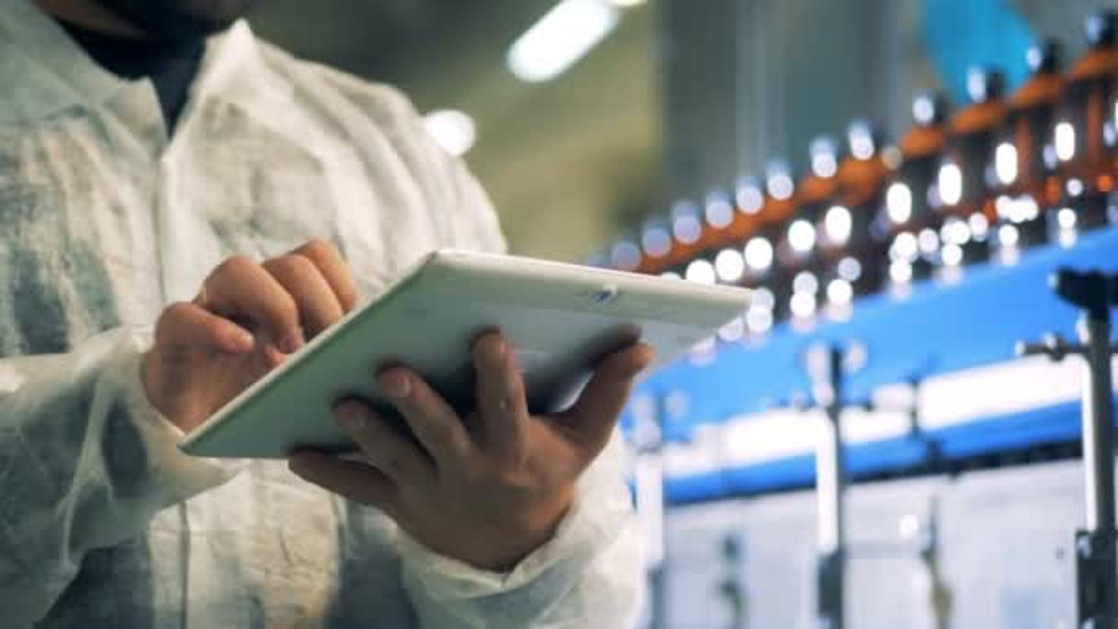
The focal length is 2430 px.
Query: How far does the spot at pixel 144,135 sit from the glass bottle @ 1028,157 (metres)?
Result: 0.898 metres
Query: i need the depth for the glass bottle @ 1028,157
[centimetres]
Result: 206.2 centimetres
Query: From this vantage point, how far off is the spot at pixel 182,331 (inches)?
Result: 45.7 inches
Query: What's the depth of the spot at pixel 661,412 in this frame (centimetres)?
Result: 261.1 centimetres
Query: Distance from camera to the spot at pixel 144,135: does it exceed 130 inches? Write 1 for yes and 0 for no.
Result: 0
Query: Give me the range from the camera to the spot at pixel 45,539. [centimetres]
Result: 124.7 centimetres
